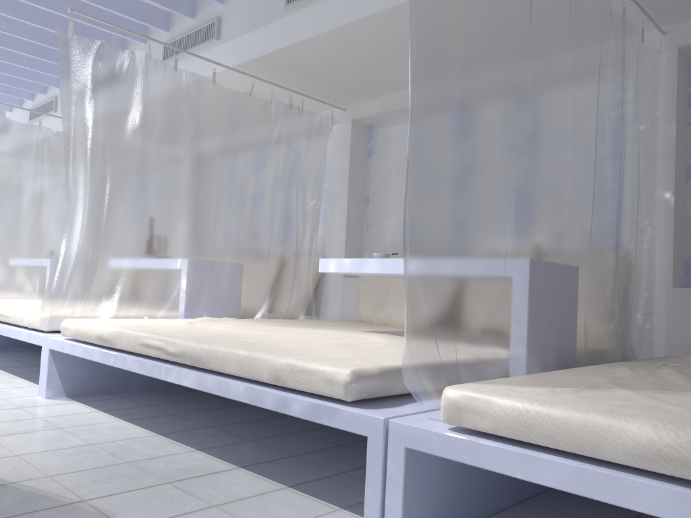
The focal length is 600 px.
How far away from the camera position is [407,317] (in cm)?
146

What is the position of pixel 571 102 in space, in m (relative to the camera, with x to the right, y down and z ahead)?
(0.84, -0.58, 2.23)

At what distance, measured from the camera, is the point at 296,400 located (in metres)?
1.67

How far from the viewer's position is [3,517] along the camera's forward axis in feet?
4.84

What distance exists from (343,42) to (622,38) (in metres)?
1.46

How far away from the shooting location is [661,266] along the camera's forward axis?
9.56 feet

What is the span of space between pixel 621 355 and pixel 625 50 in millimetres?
1310

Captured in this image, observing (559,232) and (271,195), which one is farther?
(271,195)

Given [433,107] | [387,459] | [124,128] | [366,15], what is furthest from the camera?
[124,128]

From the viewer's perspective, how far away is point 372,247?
14.7 ft

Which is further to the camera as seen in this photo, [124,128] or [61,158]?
[61,158]

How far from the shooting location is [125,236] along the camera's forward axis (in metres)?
3.27

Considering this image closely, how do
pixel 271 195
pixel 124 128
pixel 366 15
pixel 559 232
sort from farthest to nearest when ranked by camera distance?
pixel 271 195, pixel 124 128, pixel 366 15, pixel 559 232

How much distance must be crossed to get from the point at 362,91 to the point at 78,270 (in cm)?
223

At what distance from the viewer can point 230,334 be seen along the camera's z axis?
96.0 inches

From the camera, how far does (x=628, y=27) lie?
264cm

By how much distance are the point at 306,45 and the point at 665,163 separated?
201cm

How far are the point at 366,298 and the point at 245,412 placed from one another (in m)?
1.42

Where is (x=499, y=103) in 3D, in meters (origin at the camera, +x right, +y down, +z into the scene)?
(0.47, -0.48, 1.84)

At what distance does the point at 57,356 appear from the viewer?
2961 mm

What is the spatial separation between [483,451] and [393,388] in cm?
45

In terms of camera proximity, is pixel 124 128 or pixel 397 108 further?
pixel 397 108

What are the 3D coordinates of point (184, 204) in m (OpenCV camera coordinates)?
(-0.95, -0.32, 3.52)
